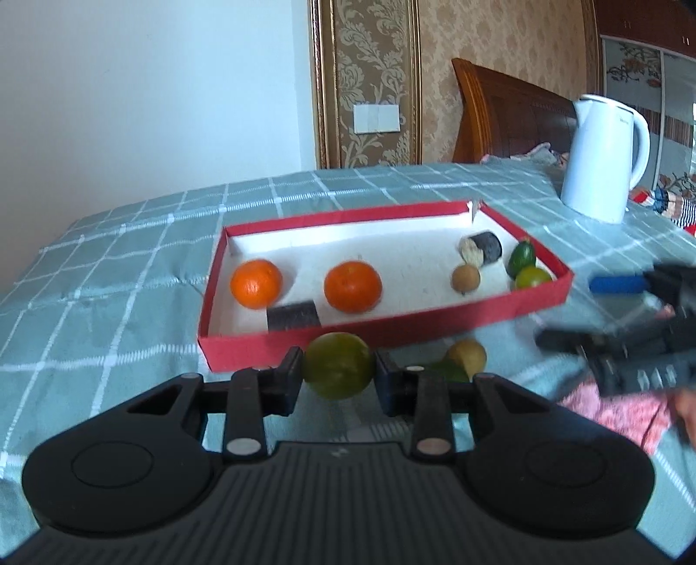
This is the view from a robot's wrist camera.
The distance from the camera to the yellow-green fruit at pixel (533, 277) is 24.8 cm.
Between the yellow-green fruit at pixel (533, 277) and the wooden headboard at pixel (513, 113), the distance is 135.6 cm.
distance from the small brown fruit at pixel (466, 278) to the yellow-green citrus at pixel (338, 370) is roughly 18.6 cm
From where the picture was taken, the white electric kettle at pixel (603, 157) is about 40.9 cm away.
